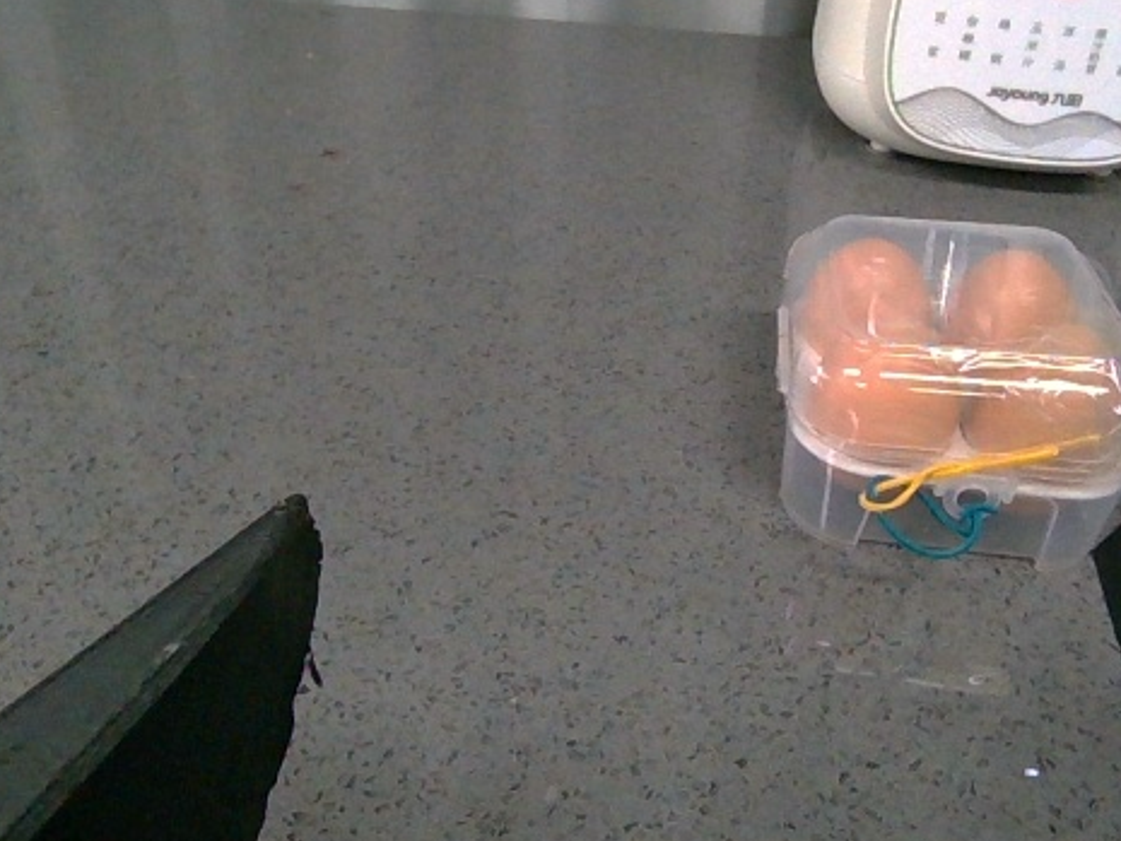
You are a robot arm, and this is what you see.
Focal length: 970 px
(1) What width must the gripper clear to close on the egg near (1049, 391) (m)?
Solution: Approximately 0.03 m
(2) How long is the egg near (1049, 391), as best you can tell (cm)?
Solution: Approximately 4 cm
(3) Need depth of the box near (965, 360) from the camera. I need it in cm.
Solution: Approximately 27 cm
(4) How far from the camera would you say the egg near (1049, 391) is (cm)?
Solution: Approximately 26 cm
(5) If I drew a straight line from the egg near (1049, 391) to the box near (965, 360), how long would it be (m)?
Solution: Approximately 0.02 m
